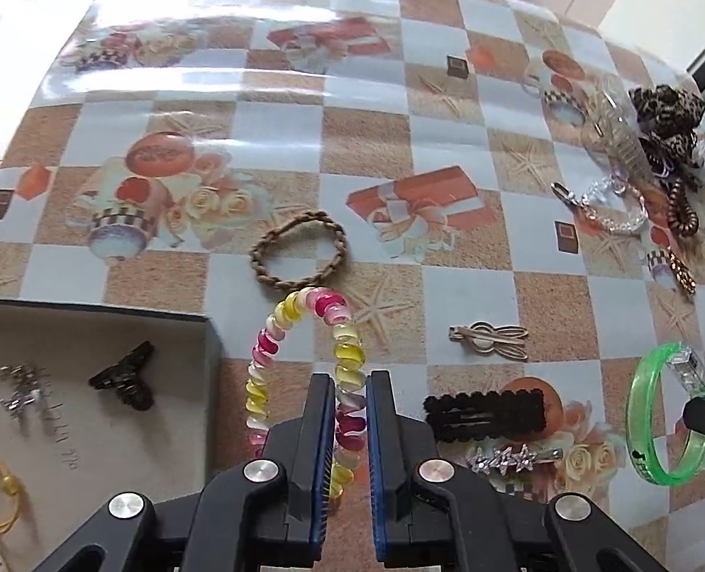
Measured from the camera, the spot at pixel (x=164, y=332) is 230 millimeters away.
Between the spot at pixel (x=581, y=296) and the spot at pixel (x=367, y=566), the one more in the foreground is the spot at pixel (x=367, y=566).
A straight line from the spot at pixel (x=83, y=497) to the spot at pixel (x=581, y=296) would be 354 millimeters long.
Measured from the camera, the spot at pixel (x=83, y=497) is 193 millimeters away.
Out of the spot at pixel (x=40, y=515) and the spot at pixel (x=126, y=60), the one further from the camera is the spot at pixel (x=126, y=60).
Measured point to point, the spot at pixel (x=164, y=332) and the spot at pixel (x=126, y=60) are 253 millimeters apart.
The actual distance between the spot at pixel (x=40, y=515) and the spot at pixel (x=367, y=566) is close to 194 millimeters.
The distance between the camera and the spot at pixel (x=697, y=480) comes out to 251 millimeters.
